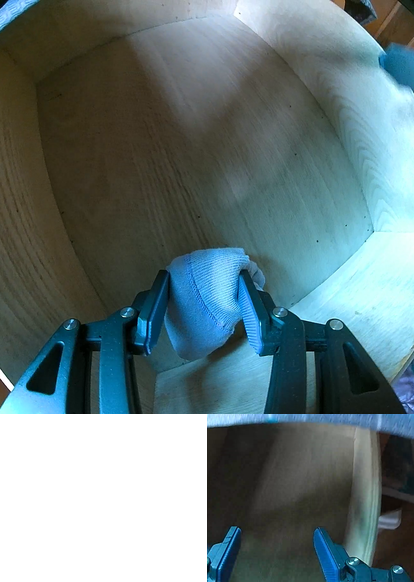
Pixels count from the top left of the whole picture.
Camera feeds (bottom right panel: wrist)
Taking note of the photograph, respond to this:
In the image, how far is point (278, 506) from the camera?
0.318 meters

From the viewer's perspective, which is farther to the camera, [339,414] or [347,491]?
[347,491]

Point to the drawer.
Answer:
[364,501]

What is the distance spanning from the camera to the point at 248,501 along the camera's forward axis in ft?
1.059

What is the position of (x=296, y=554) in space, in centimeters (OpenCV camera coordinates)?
(-2.4, 10.7, 29.0)

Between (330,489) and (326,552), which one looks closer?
(326,552)

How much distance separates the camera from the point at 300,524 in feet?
1.018

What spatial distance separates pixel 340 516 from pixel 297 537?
0.310ft

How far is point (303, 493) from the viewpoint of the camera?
32.9 cm

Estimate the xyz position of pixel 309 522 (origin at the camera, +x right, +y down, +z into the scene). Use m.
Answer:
(-0.002, 0.049, 0.312)

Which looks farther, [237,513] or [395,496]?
[395,496]

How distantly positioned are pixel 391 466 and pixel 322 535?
47.8 centimetres

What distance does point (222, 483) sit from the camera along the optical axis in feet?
1.110

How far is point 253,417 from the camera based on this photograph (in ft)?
0.479

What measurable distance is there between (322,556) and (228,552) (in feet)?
0.202

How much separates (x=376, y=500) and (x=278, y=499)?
21.9 cm

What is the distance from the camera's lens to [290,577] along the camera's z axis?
0.898ft

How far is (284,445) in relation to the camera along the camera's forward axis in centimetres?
37.2
